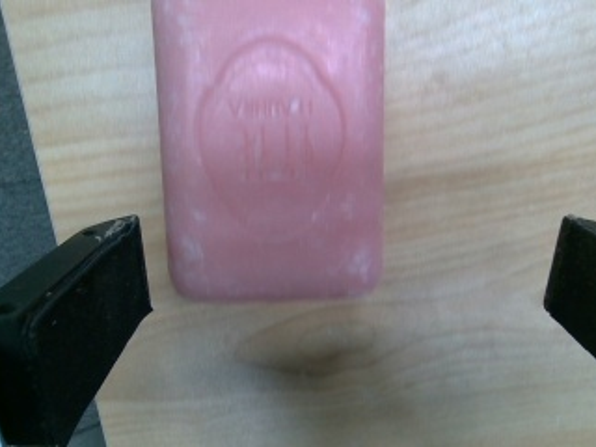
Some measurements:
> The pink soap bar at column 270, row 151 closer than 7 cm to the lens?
No.
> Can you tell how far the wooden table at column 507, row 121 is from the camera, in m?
0.119 m.
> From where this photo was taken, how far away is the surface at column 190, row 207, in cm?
9.4 cm.
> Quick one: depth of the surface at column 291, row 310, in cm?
12.6 cm.
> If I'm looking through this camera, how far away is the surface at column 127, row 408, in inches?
5.2 in.
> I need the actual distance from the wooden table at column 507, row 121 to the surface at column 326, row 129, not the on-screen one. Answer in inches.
2.5 in.
